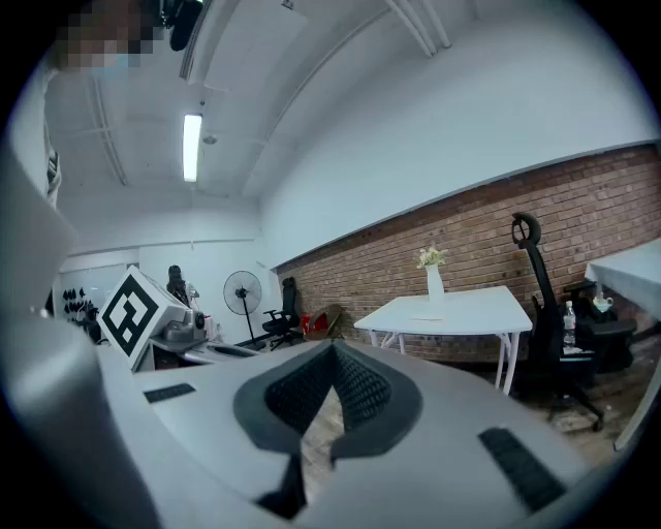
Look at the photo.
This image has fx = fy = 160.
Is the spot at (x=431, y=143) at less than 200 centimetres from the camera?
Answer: yes
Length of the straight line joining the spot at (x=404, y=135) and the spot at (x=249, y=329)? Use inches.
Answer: 140.3
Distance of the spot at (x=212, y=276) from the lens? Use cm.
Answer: 262.1
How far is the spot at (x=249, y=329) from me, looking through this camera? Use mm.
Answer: 2609
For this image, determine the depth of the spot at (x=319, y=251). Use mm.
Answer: 2192
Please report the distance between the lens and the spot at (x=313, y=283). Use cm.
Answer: 237.7
